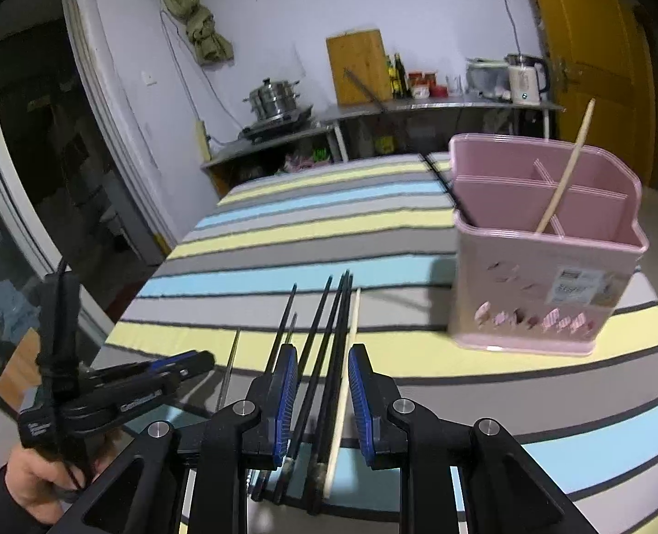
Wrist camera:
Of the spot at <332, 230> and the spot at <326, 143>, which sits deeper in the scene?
spot at <326, 143>
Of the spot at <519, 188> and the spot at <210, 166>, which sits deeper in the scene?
spot at <210, 166>
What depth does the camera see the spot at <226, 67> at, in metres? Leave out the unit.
1.34
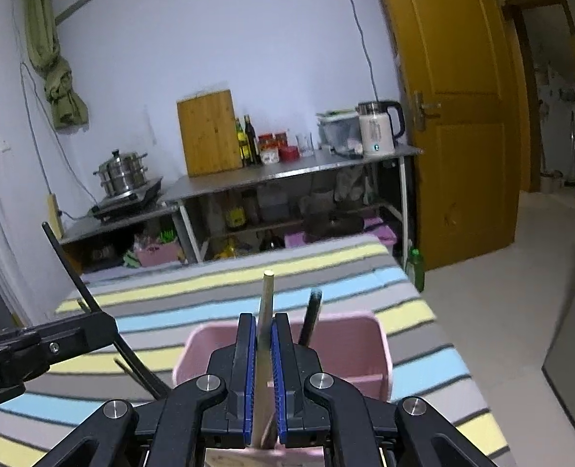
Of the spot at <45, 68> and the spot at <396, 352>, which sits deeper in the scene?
spot at <45, 68>
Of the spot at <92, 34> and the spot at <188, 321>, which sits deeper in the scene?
spot at <92, 34>
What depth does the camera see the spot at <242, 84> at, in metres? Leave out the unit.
1.44
